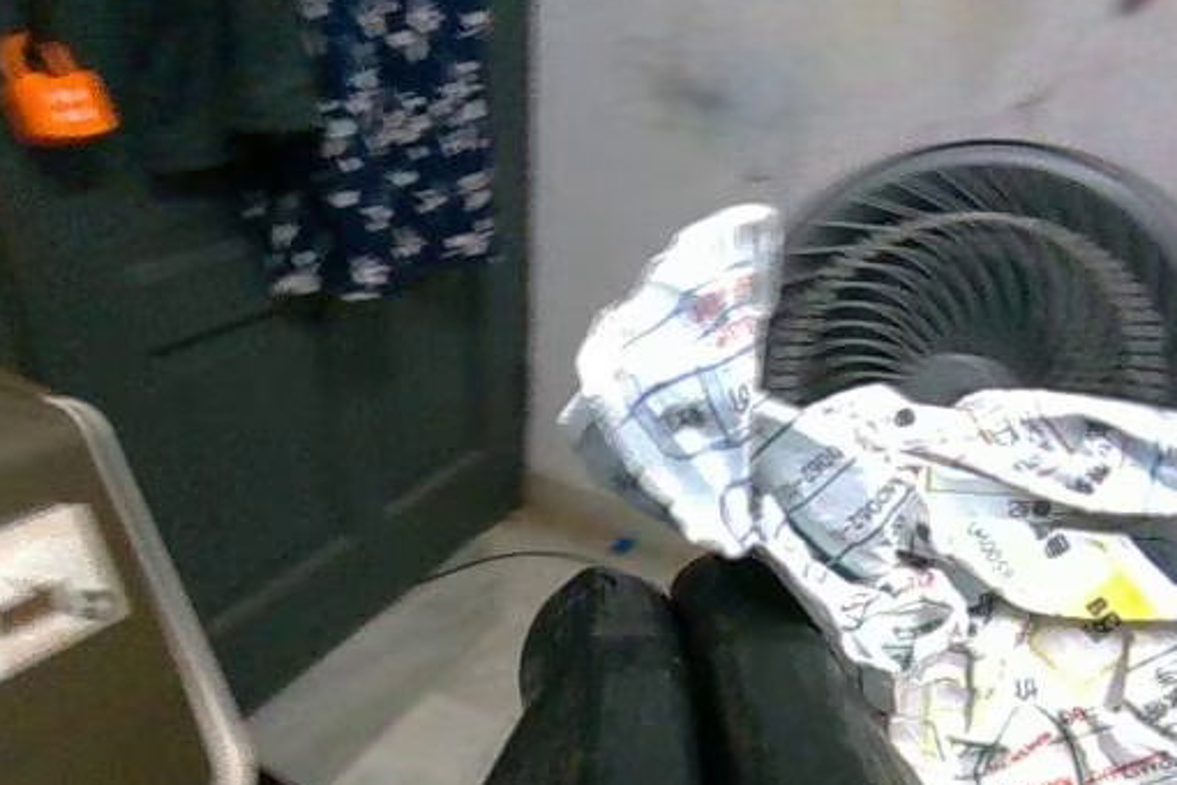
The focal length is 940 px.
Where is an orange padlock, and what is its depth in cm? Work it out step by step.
Pixel: (58, 107)
Endpoints: (2, 103), (92, 73)
Span in the image = √((92 − 2)² + (103 − 73)²) = 95 px
Real span ≈ 7.0 cm
Distance from the camera = focal length × real span / span in the image = 940 × 7.0 / 95 = 69.3 cm
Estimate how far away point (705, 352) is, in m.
0.082
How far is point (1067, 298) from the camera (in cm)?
46.8
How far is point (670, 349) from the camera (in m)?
0.082
